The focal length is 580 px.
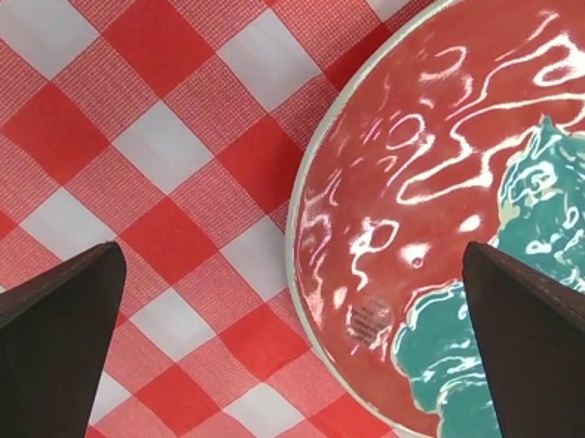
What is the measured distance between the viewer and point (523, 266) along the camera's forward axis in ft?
0.41

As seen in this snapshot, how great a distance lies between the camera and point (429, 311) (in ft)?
0.85

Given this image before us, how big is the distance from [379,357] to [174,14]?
0.547 feet

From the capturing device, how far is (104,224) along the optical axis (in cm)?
25.1

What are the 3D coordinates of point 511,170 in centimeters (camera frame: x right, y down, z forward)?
(9.0, -2.0, 23.7)

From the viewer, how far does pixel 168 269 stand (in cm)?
26.1

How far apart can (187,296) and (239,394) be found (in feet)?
0.19

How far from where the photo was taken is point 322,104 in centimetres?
23.0

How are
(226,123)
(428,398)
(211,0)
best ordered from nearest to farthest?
1. (211,0)
2. (226,123)
3. (428,398)

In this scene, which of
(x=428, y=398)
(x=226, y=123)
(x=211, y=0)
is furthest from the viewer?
(x=428, y=398)

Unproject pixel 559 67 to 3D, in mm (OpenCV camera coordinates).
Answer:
(102, -58, 218)

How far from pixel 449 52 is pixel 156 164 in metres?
0.12

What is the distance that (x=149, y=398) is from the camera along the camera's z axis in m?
0.29

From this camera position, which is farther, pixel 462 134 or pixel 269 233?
pixel 269 233

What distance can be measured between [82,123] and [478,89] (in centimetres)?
15.6

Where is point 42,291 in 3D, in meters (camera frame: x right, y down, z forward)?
(-0.046, 0.013, 0.108)

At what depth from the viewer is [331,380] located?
11.14 inches

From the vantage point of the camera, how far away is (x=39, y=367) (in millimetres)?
105

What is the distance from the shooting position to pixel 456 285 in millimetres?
257

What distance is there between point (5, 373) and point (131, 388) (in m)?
0.20

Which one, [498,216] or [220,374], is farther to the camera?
[220,374]

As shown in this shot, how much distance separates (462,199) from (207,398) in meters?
0.15

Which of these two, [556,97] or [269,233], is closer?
[556,97]
